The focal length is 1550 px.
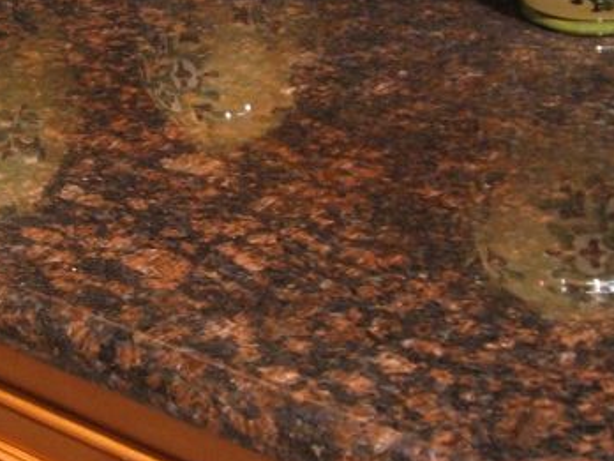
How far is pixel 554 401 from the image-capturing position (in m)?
0.64

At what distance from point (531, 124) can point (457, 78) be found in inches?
2.9

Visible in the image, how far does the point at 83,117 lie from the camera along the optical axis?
92cm

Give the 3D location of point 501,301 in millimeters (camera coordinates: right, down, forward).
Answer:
(88, 32, 715)

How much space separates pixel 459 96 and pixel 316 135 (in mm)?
94

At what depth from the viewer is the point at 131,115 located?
92 cm

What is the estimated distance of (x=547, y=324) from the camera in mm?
694

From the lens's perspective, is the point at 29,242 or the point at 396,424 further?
the point at 29,242

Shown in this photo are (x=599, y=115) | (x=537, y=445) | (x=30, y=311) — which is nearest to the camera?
(x=537, y=445)

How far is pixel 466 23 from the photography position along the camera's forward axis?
39.8 inches

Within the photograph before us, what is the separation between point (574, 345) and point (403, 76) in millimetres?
306

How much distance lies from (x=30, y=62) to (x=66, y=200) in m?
0.21

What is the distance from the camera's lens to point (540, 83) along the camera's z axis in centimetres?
93

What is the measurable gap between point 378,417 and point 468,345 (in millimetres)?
63

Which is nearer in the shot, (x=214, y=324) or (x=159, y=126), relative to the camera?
(x=214, y=324)

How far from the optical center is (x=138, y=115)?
0.92 meters

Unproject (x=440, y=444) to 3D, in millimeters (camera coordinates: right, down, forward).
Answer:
(52, 85, 625)

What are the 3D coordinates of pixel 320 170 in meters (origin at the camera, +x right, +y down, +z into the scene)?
(0.01, -0.03, 0.84)

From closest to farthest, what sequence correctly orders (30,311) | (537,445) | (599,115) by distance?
1. (537,445)
2. (30,311)
3. (599,115)

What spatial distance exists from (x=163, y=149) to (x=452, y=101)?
0.17 meters

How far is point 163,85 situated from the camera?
3.16 ft

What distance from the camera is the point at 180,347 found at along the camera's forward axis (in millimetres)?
699
